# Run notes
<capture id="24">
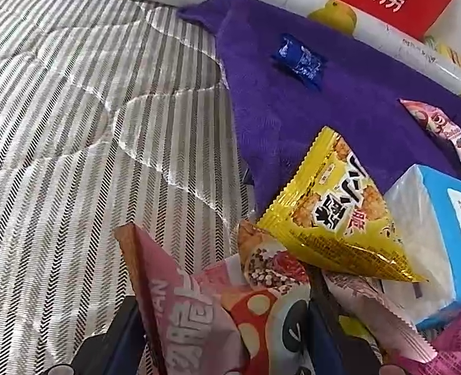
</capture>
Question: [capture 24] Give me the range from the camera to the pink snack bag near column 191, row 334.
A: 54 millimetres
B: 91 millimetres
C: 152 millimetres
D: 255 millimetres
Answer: B

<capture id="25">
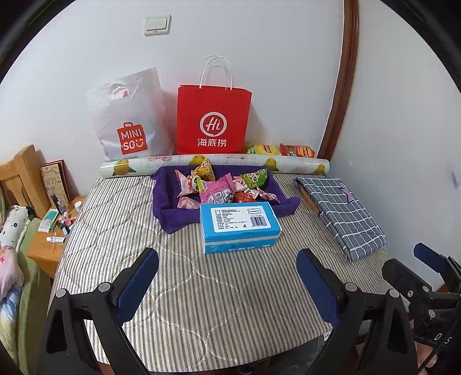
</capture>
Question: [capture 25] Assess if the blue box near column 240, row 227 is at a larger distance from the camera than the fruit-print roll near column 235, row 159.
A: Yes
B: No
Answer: B

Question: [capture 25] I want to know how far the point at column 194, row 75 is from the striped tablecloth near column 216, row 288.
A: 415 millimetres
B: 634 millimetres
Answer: B

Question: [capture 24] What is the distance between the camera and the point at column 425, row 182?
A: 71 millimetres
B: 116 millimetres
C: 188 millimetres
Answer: C

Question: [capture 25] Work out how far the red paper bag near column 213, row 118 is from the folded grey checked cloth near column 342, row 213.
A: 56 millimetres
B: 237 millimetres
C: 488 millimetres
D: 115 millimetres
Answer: C

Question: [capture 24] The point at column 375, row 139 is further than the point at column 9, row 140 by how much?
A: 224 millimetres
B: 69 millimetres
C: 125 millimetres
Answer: C

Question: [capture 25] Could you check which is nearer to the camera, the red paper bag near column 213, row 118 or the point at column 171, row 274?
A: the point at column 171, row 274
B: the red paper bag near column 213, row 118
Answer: A

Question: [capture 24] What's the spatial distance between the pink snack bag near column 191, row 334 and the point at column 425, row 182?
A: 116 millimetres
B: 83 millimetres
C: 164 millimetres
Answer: C

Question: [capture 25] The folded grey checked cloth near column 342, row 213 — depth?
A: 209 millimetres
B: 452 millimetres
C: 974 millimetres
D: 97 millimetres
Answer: B

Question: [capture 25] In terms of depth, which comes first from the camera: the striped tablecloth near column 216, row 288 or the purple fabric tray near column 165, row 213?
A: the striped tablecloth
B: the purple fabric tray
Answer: A

